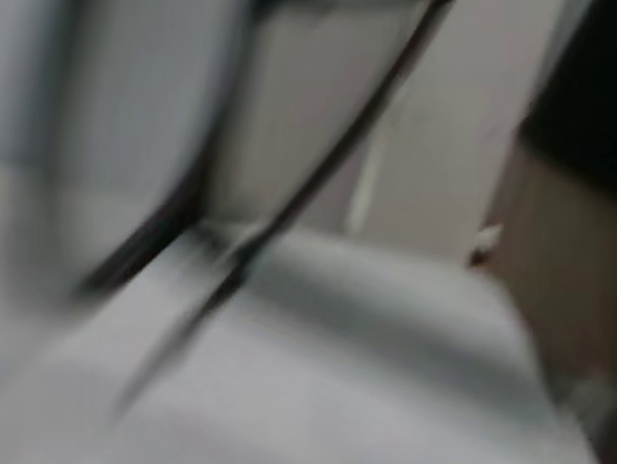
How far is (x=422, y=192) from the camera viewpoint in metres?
1.25

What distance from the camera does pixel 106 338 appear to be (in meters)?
0.56

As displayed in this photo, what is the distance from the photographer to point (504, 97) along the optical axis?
1.21m

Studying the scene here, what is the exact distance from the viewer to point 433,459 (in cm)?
54.8

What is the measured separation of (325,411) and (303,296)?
0.13 m

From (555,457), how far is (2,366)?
0.916 feet

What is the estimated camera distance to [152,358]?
1.824 ft

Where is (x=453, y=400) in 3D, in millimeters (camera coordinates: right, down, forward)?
(77, 90, 607)

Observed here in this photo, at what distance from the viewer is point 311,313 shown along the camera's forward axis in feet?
2.15

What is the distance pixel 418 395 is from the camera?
60.1 cm

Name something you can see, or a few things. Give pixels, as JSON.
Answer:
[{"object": "thin-framed black glasses", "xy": [64, 86]}]

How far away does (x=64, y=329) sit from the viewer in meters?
0.55

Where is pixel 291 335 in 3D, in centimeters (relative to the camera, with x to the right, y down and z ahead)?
(-1.0, 5.8, 62.4)

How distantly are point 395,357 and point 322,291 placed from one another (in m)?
0.08

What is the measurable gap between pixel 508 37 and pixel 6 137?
0.64 m
